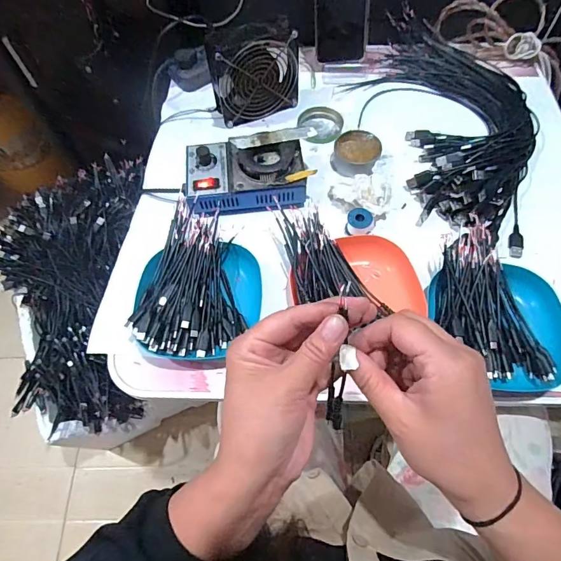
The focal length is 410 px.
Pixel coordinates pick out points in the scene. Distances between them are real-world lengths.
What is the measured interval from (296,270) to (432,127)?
1.037ft

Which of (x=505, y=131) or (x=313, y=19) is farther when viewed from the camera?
(x=313, y=19)

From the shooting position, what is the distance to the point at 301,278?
1.485ft

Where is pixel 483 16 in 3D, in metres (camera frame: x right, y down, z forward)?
(0.310, -0.404, 0.625)

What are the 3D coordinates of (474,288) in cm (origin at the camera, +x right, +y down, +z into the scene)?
(20.7, 0.8, 43.4)

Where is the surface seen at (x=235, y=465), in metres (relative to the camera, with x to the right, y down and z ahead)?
(-0.027, 0.110, 0.243)

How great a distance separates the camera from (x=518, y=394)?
422 mm

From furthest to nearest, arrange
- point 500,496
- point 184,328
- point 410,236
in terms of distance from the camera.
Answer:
1. point 410,236
2. point 184,328
3. point 500,496

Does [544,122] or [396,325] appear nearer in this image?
[396,325]

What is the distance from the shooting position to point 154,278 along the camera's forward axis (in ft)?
1.48

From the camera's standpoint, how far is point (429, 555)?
305 millimetres

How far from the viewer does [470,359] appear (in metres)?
0.23

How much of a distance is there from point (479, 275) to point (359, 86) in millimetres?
361

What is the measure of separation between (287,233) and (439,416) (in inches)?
10.99

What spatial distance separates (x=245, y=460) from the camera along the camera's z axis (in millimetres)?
241

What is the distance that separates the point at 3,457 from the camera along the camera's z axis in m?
0.89

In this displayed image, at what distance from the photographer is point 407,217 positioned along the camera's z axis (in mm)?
523

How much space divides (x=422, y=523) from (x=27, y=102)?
0.98 meters

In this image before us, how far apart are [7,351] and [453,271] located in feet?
3.61

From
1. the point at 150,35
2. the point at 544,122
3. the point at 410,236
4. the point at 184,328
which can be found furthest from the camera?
the point at 150,35

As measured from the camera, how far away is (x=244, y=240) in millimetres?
513

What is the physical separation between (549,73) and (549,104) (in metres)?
0.07

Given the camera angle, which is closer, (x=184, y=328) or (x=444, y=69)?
(x=184, y=328)
